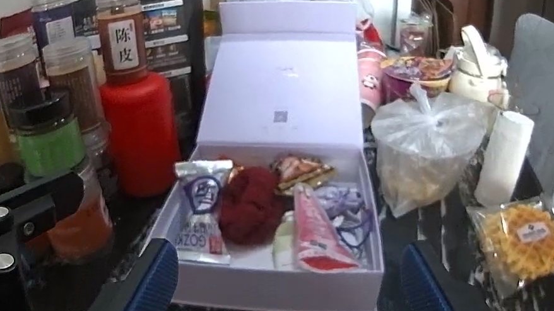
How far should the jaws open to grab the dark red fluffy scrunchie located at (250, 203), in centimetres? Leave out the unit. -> 7.0
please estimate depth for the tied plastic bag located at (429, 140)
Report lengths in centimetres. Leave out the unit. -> 44.3
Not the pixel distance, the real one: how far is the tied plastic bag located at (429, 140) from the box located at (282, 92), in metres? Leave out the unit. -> 0.220
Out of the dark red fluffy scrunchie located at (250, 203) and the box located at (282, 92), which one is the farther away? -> box
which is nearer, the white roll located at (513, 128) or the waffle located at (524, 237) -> waffle
